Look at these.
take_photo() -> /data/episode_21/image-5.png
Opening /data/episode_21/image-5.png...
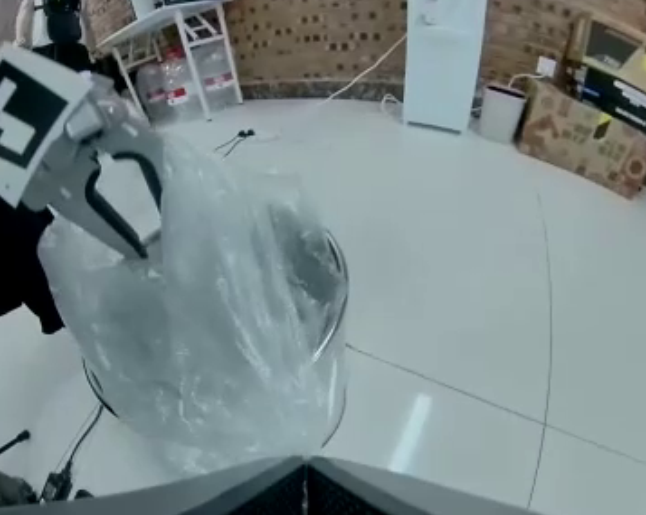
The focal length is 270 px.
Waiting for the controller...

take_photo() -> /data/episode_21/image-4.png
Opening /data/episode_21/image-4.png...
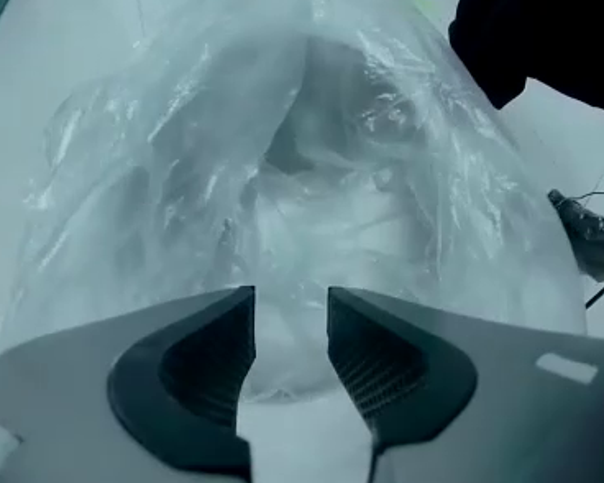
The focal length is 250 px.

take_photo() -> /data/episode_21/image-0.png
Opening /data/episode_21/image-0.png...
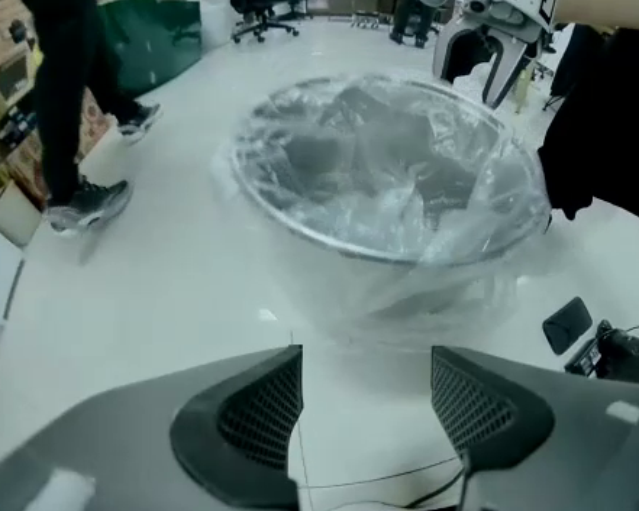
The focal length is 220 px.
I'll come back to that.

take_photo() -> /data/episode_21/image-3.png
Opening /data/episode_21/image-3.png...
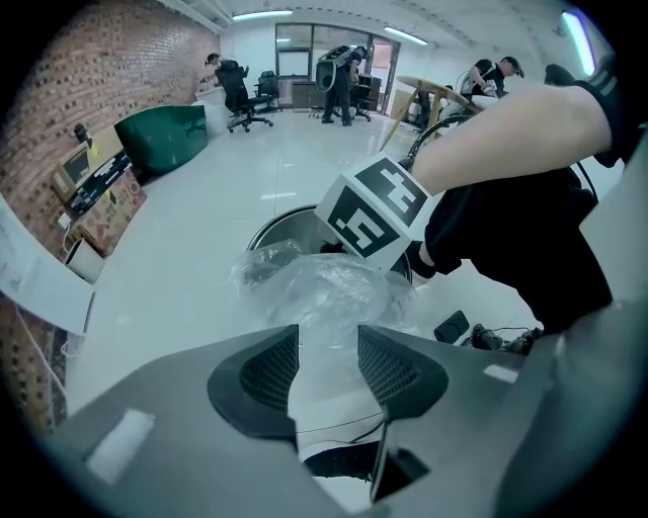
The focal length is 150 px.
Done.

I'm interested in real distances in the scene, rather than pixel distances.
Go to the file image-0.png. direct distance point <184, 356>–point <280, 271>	0.241 m
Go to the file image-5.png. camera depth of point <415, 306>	0.545 m
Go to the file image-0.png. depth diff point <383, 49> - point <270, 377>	1.221 m
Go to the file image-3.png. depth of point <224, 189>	0.800 m
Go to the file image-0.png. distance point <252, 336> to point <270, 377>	0.342 m
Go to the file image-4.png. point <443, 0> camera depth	0.499 m
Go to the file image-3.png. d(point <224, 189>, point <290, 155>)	0.626 m
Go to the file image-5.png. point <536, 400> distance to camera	0.377 m
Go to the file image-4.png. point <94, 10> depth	0.452 m
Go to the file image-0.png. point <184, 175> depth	0.610 m
